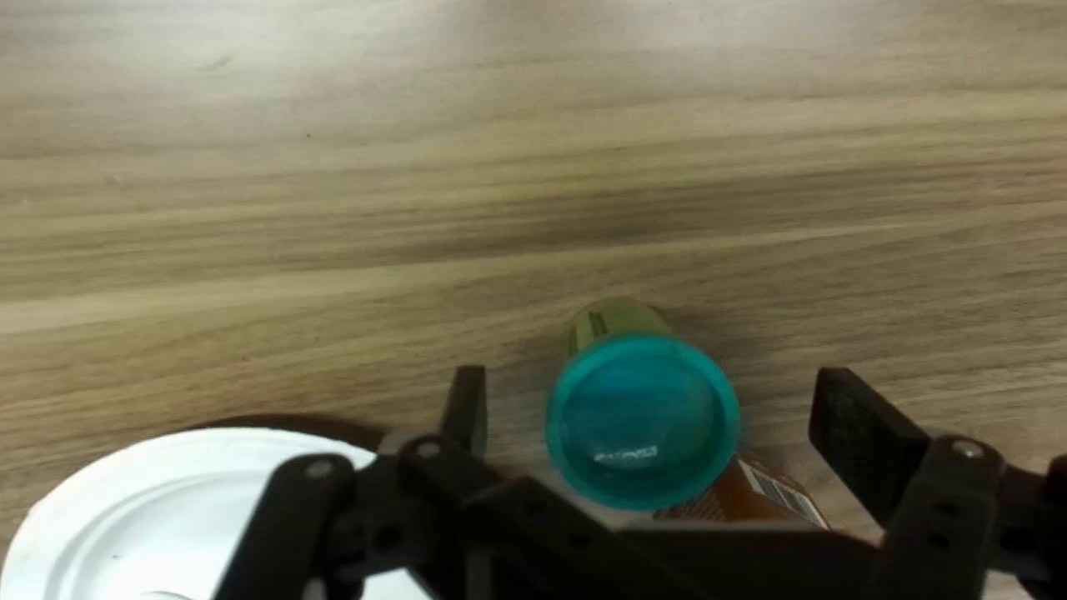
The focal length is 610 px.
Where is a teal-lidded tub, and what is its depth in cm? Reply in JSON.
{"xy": [642, 420], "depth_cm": 16.5}
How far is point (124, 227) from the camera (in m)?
0.200
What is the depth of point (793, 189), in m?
0.195
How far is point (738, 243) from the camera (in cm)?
20.0
